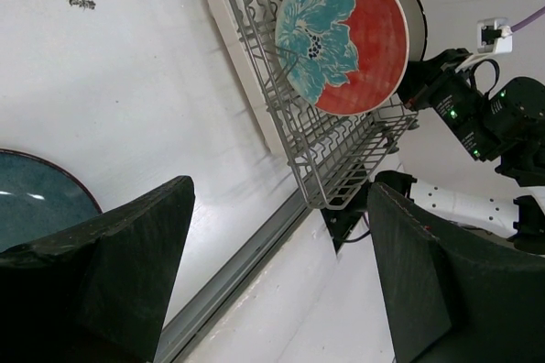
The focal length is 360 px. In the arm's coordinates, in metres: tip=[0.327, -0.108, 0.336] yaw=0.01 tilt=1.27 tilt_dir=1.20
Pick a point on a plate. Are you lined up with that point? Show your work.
Plate: pixel (341, 28)
Where the gripper would land, going straight down: (44, 204)
Offset right in the image ~ 0.299 m
Offset up in the image ~ 0.263 m
Image right, in the arm's axes = (cos(yaw), sin(yaw)) = (cos(0.01), sin(0.01)) = (1.000, 0.010)
Image up, in the arm's axes = (-sin(yaw), cos(yaw)) = (-0.010, 1.000)
Move = offset right * image right + offset up * image up = 0.299 * (1.000, 0.010) + 0.263 * (-0.010, 1.000) = (0.296, 0.266) m
New position = tip + move = (0.327, -0.108) + (0.296, 0.266) = (0.623, 0.158) m
Distance to move = sqrt(0.296**2 + 0.266**2) = 0.398 m
Lined up (within 0.02 m)? 0.398 >= 0.02, so no
